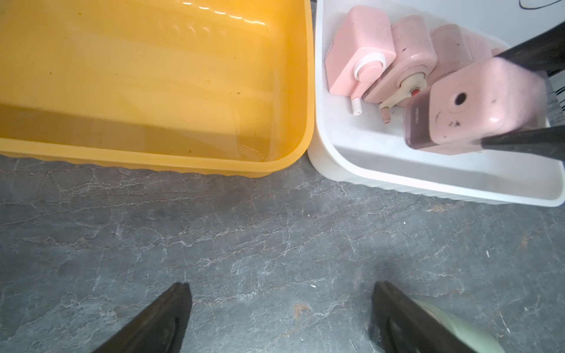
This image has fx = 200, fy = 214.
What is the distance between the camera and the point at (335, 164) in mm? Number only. 193
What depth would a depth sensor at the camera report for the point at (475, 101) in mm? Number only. 152
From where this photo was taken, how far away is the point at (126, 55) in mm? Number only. 227
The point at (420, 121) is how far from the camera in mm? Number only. 196
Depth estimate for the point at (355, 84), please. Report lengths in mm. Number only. 266
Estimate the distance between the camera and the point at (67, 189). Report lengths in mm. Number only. 185
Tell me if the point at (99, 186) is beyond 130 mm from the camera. Yep.
